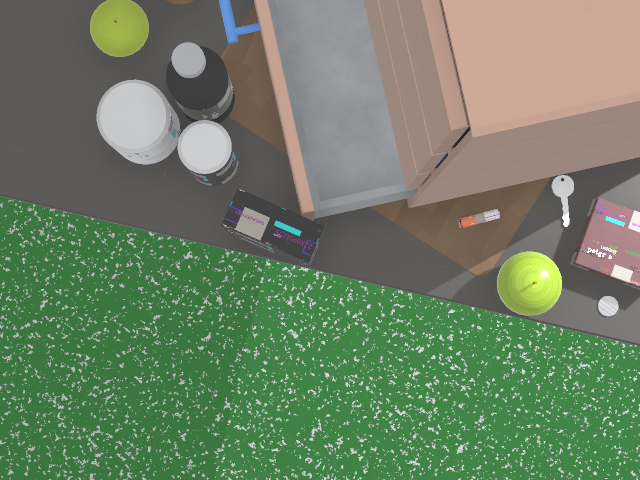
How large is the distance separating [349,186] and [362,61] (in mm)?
135

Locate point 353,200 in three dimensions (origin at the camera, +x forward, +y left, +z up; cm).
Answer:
(137.4, -3.3, 3.9)

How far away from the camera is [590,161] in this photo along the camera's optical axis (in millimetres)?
1389

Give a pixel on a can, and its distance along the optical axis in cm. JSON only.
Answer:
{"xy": [208, 152], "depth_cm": 136.2}

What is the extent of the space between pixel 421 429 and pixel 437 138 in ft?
4.81

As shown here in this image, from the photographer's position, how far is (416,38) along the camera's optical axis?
3.239 ft

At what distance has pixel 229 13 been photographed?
142.2 centimetres

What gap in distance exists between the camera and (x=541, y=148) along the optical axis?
1104 mm

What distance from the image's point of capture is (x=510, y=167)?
123.2cm

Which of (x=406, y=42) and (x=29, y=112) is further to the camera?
(x=29, y=112)

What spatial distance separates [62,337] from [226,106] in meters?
1.07

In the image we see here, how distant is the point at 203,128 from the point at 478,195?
0.32m

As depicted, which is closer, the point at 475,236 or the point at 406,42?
the point at 406,42

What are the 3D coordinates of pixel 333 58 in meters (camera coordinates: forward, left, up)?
(1.493, -0.014, 0.194)

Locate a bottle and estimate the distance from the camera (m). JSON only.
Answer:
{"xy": [200, 83], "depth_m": 1.319}

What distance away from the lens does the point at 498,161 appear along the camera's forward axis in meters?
1.14

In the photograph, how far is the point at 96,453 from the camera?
239.6cm

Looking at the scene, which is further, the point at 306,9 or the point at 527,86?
the point at 306,9

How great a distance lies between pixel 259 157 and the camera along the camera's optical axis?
1.50 metres
